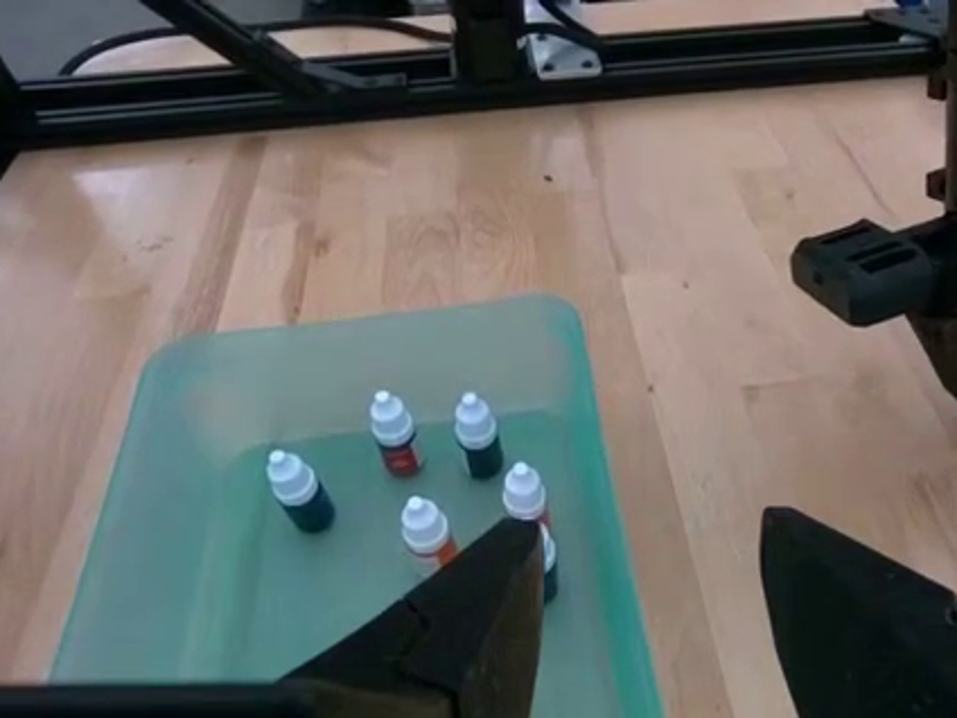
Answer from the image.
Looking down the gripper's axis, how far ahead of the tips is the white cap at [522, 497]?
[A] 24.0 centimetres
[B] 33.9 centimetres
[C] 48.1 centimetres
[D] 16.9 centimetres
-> [D] 16.9 centimetres
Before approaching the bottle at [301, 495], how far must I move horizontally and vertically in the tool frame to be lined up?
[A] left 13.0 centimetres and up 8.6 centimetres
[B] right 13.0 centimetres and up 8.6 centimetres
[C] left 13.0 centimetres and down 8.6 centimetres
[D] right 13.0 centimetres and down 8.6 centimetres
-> [C] left 13.0 centimetres and down 8.6 centimetres
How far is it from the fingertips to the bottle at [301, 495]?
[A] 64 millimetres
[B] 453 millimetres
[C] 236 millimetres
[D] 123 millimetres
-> [C] 236 millimetres
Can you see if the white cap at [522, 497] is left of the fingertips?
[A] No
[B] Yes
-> [B] Yes
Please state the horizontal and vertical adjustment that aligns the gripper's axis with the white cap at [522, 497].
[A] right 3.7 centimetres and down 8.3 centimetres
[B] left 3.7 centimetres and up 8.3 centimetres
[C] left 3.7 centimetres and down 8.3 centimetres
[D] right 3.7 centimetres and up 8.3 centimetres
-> [C] left 3.7 centimetres and down 8.3 centimetres
